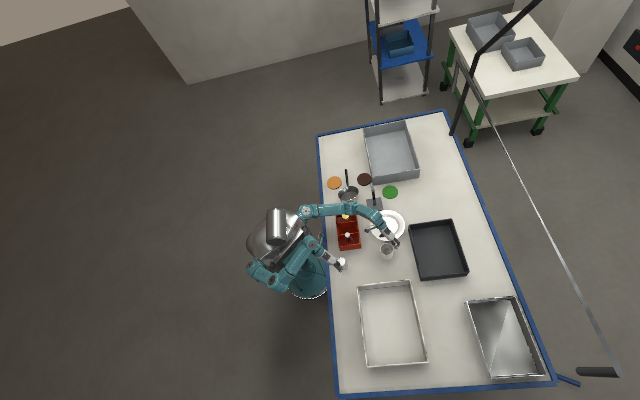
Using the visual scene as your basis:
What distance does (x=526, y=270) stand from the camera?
98.20 inches

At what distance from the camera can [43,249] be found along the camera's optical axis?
3.879m

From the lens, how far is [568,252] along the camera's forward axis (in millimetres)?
2492

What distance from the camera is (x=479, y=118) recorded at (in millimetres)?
2846

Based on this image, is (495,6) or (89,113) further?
(89,113)

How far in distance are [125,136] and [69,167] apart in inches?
39.36

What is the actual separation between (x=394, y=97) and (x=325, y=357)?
122.65 inches

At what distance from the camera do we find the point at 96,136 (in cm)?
492.0

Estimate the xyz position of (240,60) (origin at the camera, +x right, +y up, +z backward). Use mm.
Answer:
(-1316, 2309, -4762)

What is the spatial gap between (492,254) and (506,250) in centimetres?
102.9

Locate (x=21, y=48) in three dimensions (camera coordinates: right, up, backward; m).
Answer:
(-8.019, 4.070, -7.728)

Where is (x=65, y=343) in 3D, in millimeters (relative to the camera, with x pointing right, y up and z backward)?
(-2756, -1554, -3115)

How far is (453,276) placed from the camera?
68.57 inches

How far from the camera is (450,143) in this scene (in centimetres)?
226.1

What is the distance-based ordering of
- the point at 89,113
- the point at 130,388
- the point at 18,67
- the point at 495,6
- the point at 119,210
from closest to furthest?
the point at 130,388
the point at 119,210
the point at 495,6
the point at 89,113
the point at 18,67

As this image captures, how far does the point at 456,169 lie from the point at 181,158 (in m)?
3.665

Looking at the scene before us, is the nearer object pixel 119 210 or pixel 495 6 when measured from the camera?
pixel 119 210

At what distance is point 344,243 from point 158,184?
317.2 cm

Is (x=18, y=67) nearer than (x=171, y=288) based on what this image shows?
No

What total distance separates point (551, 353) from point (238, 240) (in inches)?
117.51

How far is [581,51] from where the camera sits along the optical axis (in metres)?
3.131

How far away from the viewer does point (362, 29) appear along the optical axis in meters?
4.457

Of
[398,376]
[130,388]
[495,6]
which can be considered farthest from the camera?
[495,6]
